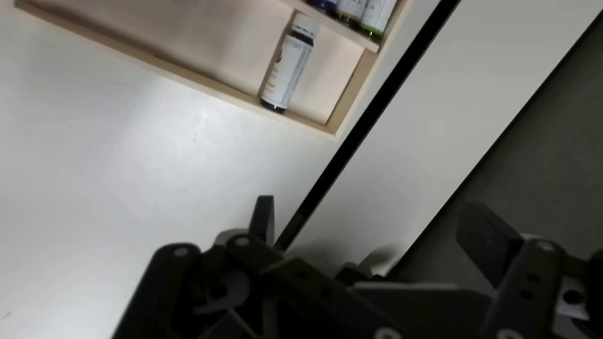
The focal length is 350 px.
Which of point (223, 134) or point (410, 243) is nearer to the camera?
point (223, 134)

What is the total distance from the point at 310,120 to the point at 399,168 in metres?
0.128

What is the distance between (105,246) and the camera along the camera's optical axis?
13.03 inches

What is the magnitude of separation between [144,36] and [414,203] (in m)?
0.336

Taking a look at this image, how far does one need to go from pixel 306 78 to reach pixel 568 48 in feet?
1.015

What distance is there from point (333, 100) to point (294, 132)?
0.049 meters

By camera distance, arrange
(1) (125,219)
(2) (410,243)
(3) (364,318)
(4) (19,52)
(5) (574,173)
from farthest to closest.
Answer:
(2) (410,243) → (5) (574,173) → (1) (125,219) → (4) (19,52) → (3) (364,318)

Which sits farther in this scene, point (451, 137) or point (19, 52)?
point (451, 137)

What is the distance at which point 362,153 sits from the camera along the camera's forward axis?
0.372 meters

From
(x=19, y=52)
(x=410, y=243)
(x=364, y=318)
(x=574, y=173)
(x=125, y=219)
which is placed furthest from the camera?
(x=410, y=243)

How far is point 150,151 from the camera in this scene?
305mm

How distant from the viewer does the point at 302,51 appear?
28.4cm

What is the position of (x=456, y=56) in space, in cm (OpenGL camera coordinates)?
(15.6, 11.7, -35.3)

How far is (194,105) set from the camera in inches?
11.75

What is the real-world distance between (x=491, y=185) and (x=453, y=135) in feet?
0.280

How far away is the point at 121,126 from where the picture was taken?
288 millimetres

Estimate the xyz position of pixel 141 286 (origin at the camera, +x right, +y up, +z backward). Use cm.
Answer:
(-4.4, -3.1, -9.3)

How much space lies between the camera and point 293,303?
0.085 m

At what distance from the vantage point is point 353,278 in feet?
1.358

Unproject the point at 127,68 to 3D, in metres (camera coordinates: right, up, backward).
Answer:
(-0.138, 0.081, -0.271)

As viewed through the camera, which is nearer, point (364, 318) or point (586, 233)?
point (364, 318)

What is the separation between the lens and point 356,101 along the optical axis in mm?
316

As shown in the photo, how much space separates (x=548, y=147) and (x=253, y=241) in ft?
1.318
